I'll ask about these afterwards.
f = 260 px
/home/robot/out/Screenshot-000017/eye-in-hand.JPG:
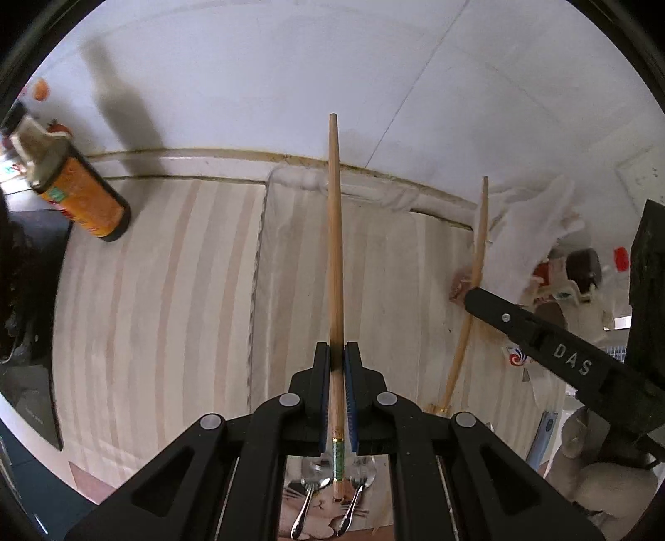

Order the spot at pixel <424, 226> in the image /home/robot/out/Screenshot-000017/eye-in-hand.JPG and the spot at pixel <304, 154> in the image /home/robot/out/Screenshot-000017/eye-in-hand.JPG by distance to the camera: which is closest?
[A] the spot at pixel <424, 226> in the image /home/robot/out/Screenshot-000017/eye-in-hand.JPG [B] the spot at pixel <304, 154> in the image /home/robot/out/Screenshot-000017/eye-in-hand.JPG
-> [B] the spot at pixel <304, 154> in the image /home/robot/out/Screenshot-000017/eye-in-hand.JPG
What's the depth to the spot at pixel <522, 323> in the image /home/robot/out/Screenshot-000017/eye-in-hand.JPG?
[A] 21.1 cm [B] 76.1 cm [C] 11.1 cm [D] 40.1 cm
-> [C] 11.1 cm
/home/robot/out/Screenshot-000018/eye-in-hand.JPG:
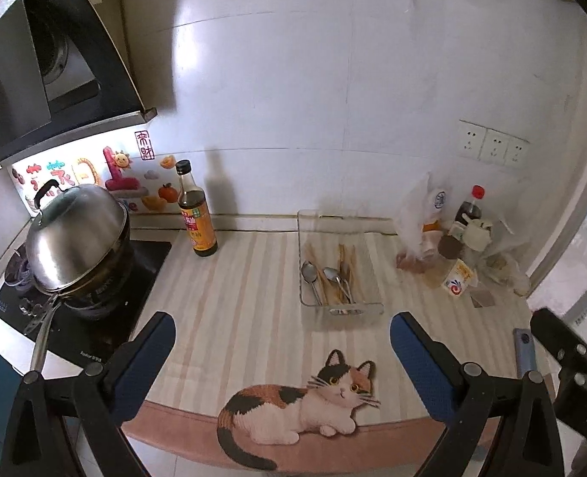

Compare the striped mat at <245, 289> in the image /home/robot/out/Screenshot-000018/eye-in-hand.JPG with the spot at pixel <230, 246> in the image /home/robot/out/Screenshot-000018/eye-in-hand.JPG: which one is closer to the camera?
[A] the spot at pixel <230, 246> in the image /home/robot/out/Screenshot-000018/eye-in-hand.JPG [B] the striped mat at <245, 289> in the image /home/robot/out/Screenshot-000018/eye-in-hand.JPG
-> [B] the striped mat at <245, 289> in the image /home/robot/out/Screenshot-000018/eye-in-hand.JPG
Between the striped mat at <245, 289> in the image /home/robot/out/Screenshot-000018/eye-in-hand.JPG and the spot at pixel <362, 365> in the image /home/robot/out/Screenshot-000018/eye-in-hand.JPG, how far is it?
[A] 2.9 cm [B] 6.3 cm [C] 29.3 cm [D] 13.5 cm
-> [C] 29.3 cm
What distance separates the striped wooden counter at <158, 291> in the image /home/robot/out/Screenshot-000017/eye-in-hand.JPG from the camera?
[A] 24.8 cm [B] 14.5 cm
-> [A] 24.8 cm
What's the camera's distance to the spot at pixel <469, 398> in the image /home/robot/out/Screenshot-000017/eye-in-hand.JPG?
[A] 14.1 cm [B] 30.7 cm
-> [B] 30.7 cm
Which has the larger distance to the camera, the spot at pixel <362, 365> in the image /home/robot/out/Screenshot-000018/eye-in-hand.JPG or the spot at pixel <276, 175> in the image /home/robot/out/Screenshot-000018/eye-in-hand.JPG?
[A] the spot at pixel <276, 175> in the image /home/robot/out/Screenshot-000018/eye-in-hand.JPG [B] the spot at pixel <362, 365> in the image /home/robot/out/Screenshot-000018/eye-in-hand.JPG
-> [A] the spot at pixel <276, 175> in the image /home/robot/out/Screenshot-000018/eye-in-hand.JPG
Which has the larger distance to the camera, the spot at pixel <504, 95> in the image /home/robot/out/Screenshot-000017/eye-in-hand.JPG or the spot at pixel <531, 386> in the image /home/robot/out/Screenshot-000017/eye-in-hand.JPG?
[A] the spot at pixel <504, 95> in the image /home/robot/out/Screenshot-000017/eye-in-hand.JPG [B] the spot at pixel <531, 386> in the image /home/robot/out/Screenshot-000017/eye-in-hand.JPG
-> [B] the spot at pixel <531, 386> in the image /home/robot/out/Screenshot-000017/eye-in-hand.JPG
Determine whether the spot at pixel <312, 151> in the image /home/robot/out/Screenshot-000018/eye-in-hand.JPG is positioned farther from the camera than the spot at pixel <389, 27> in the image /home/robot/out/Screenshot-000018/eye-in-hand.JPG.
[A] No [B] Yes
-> [B] Yes
